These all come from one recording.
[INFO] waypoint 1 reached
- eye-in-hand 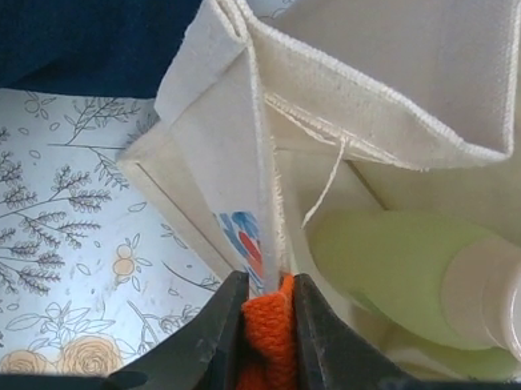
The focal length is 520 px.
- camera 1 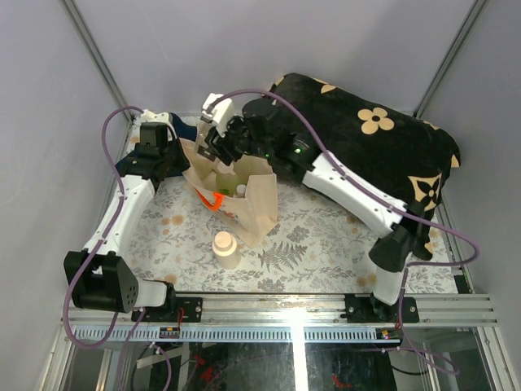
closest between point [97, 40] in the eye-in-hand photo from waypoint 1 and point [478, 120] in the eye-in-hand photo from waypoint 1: point [478, 120] in the eye-in-hand photo from waypoint 1
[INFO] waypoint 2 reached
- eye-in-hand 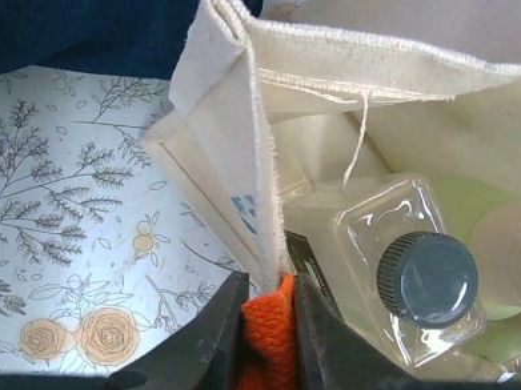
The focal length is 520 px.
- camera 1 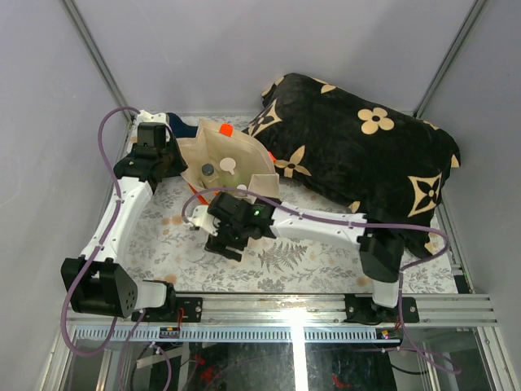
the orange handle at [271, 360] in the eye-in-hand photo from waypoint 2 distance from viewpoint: 10.9 centimeters
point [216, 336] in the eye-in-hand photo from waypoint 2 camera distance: 9.5 centimeters
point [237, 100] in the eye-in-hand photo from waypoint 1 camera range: 11.1 centimeters
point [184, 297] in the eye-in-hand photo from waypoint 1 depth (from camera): 33.6 centimeters
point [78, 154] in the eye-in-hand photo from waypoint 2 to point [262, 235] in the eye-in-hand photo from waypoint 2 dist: 24.4 centimeters
